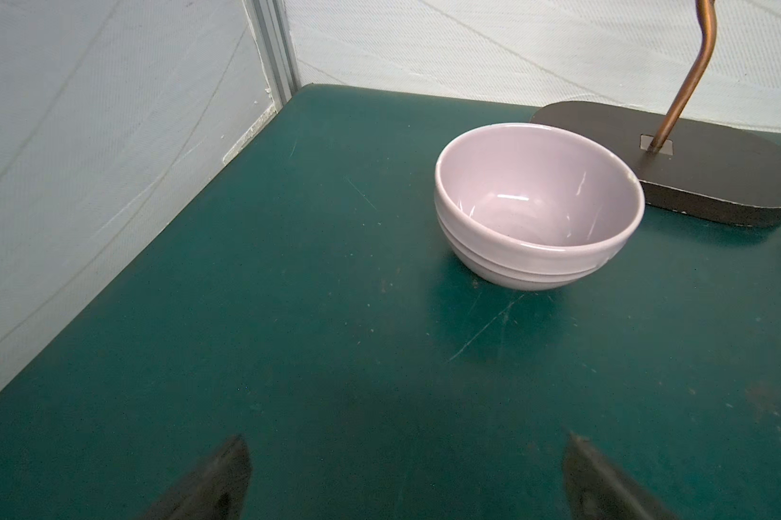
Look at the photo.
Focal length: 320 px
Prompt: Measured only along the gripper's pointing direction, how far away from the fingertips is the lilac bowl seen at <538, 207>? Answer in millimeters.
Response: roughly 164 mm

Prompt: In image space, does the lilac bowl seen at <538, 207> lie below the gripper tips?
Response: no

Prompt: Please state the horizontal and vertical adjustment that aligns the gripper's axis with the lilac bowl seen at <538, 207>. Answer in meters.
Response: right by 0.095 m / up by 0.027 m

